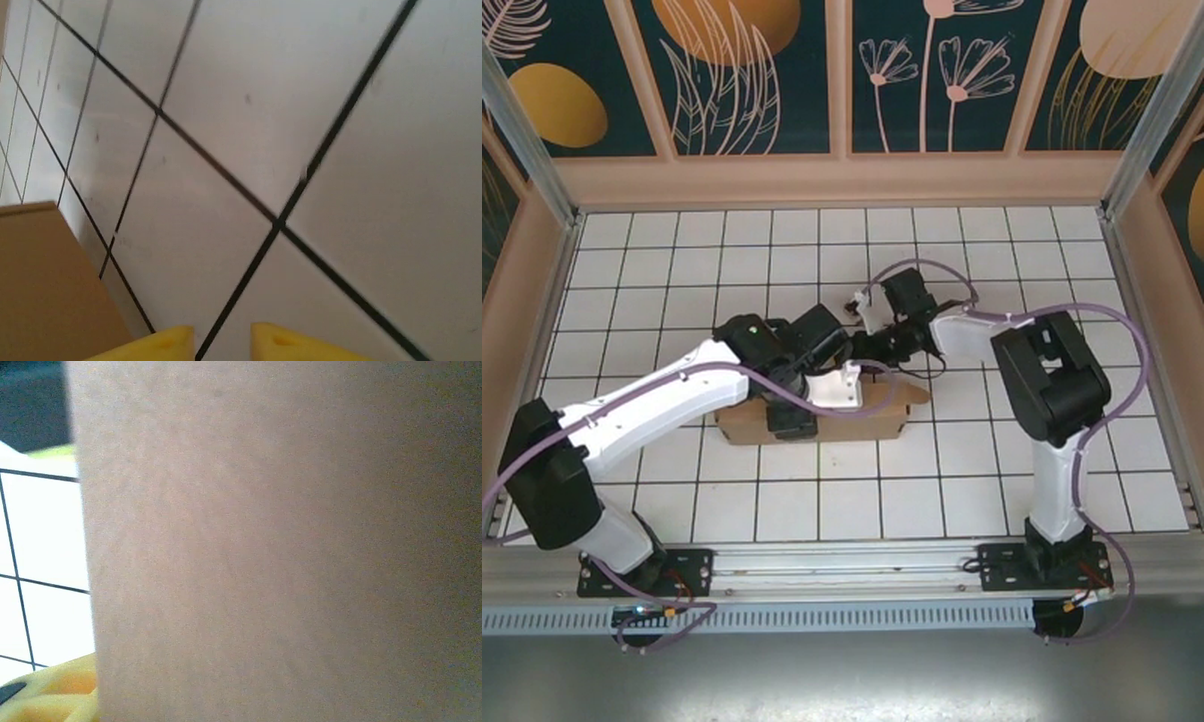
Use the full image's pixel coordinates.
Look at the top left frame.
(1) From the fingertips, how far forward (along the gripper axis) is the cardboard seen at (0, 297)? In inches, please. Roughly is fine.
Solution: 3 inches
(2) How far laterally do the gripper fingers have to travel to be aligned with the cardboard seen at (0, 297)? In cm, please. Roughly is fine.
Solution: left: 12 centimetres
